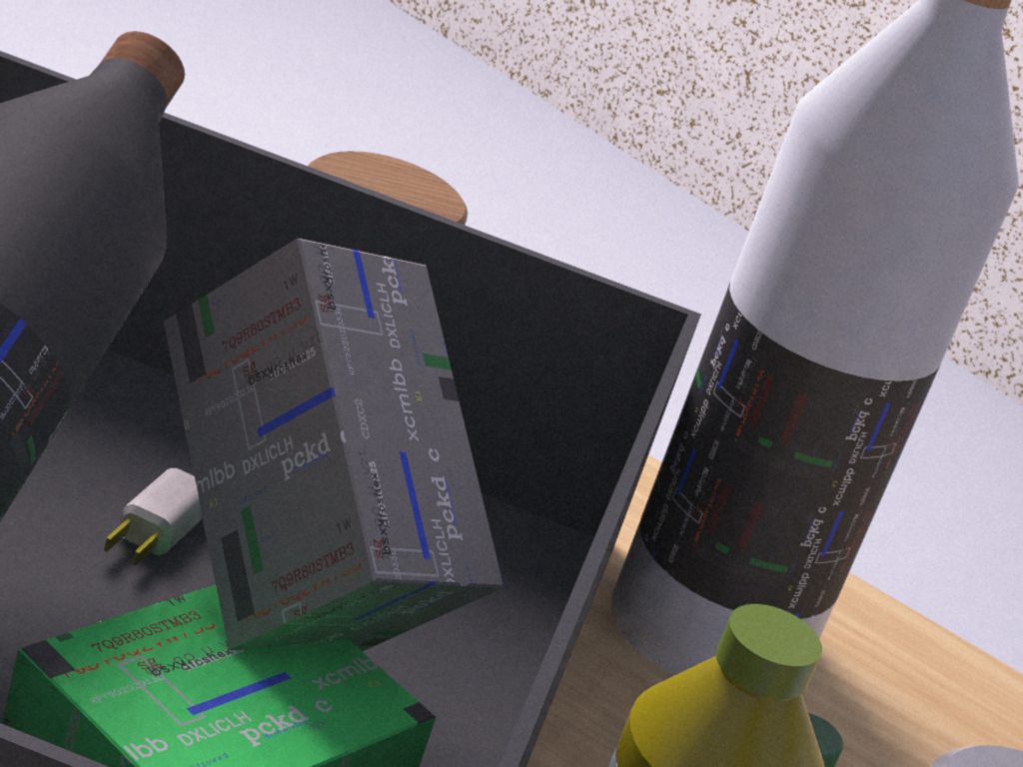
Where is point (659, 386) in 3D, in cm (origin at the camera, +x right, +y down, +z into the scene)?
(5.7, 0.1, 85.8)

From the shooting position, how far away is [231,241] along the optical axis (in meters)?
0.96

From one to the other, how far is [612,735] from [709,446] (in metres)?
0.12

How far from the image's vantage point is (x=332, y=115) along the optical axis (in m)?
3.53

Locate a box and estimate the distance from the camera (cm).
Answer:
(330, 450), 74.2 cm

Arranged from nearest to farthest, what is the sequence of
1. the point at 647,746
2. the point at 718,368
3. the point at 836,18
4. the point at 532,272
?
the point at 647,746
the point at 718,368
the point at 532,272
the point at 836,18

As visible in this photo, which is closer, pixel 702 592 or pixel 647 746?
pixel 647 746

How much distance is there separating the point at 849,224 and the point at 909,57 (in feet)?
0.21

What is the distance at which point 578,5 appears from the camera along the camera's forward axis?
12.299 ft

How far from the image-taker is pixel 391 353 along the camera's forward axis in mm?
775

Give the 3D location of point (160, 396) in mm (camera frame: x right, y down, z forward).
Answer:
(-154, 6, 973)

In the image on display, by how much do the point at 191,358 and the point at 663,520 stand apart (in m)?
0.21

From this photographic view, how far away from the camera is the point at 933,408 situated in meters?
3.24

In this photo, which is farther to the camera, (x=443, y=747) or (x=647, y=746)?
(x=443, y=747)

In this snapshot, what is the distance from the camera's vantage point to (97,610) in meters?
0.83

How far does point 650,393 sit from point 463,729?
0.18 m

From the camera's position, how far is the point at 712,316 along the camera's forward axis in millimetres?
3296

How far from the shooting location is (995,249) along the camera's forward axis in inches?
130.46
